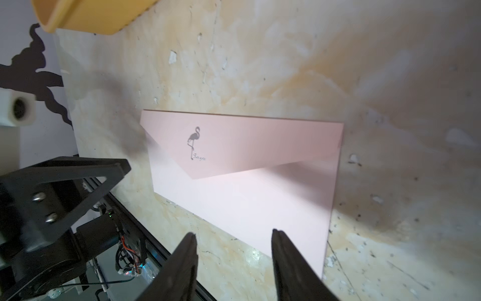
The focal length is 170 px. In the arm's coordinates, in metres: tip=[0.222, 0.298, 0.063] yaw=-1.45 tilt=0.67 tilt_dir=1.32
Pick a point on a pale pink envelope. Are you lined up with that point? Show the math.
Pale pink envelope: at (249, 171)
Spot straight below the gripper: (273, 200)
Gap right in the picture ≈ -0.022 m
Gap up in the picture ≈ 0.018 m
Picture right, in the arm's axes = (cos(yaw), sin(yaw)) = (cos(-1.45), sin(-1.45)) = (0.121, -0.993)
Picture up, in the arm's axes = (-sin(yaw), cos(yaw)) = (0.993, 0.121)
Move = gap right * picture right + gap up * picture up = -0.022 * (0.121, -0.993) + 0.018 * (0.993, 0.121) = (0.015, 0.024) m
Goal = tip + move = (0.222, 0.298) + (0.015, 0.024) = (0.237, 0.322) m
Length of the move = sqrt(0.015^2 + 0.024^2) = 0.028 m
Lined up (within 0.02 m)? 0.028 >= 0.02, so no
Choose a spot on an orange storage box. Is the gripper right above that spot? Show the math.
Orange storage box: at (102, 17)
Spot straight below the gripper: (273, 200)
Gap right in the picture ≈ -0.173 m
Gap up in the picture ≈ 0.147 m
Picture right, in the arm's axes = (cos(yaw), sin(yaw)) = (cos(-1.45), sin(-1.45)) = (0.121, -0.993)
Picture up, in the arm's axes = (-sin(yaw), cos(yaw)) = (0.993, 0.121)
Move = gap right * picture right + gap up * picture up = -0.173 * (0.121, -0.993) + 0.147 * (0.993, 0.121) = (0.125, 0.190) m
Goal = tip + move = (0.222, 0.298) + (0.125, 0.190) = (0.347, 0.488) m
Length of the move = sqrt(0.125^2 + 0.190^2) = 0.227 m
Lined up (within 0.02 m)? 0.227 >= 0.02, so no
